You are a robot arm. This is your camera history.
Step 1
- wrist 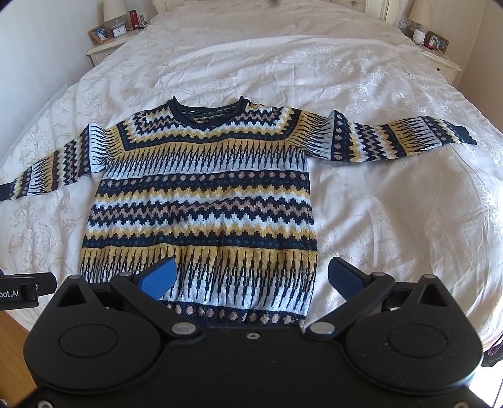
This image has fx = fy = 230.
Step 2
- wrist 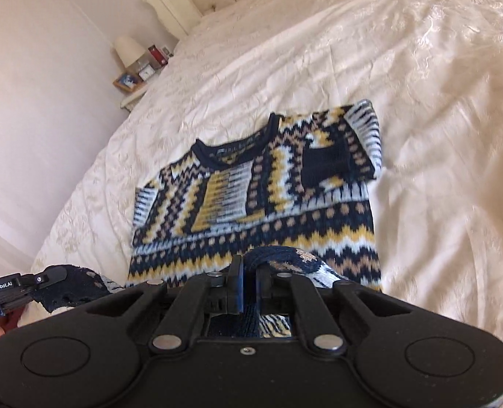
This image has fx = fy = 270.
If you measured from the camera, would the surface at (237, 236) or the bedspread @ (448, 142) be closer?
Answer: The bedspread @ (448, 142).
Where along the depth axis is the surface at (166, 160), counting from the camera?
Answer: Approximately 22.5 in.
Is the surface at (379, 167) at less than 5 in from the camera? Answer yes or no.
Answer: No.
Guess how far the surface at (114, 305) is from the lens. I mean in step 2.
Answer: Approximately 2.9 in.
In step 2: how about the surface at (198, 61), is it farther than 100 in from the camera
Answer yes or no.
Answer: No.
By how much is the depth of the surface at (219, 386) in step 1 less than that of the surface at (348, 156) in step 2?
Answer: 10.9 in.
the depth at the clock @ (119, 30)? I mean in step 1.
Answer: Approximately 47.7 in.
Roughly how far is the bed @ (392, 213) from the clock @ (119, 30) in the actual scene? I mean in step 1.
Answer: Approximately 81.9 in.
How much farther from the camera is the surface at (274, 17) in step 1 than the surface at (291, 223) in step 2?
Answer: 24.5 in.
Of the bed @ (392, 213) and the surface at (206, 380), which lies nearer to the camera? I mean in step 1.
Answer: The surface at (206, 380).
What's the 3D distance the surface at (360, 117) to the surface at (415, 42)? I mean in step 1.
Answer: Approximately 59.7 in.
